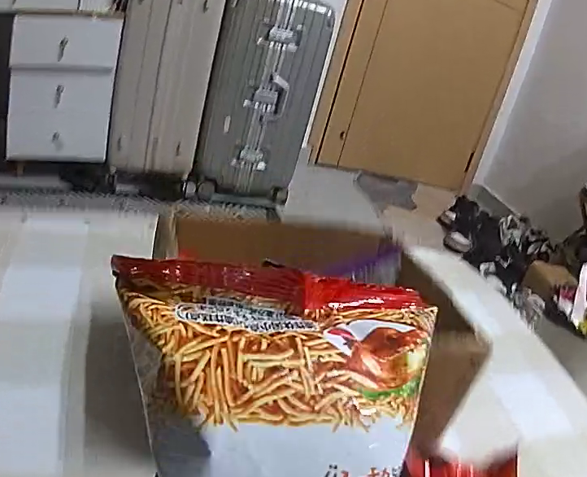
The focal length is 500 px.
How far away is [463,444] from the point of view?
1.428ft

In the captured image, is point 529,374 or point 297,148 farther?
point 297,148

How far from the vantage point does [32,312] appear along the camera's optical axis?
456 mm

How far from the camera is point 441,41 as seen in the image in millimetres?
2893

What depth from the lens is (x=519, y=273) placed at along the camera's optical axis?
81.39 inches

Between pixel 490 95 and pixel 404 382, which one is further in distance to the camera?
pixel 490 95

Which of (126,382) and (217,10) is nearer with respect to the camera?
(126,382)

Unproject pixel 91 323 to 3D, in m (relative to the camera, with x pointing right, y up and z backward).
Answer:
(-0.201, -0.079, -0.464)

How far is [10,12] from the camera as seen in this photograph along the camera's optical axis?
5.336 feet

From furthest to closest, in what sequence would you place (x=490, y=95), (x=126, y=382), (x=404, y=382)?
(x=490, y=95)
(x=126, y=382)
(x=404, y=382)

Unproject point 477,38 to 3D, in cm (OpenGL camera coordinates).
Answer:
(117.9, 134.2, -293.1)

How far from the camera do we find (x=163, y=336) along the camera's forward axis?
0.304 ft

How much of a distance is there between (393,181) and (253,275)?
123.61 inches

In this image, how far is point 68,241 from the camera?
584 millimetres

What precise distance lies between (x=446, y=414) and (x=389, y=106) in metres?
2.85

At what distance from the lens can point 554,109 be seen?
2.78m

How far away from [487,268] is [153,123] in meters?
1.57

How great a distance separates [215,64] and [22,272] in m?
1.69

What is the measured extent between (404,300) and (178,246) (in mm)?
376

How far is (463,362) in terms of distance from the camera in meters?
0.36

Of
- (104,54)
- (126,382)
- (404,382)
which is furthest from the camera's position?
(104,54)

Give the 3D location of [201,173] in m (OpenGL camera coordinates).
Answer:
(-0.410, 0.297, -2.212)
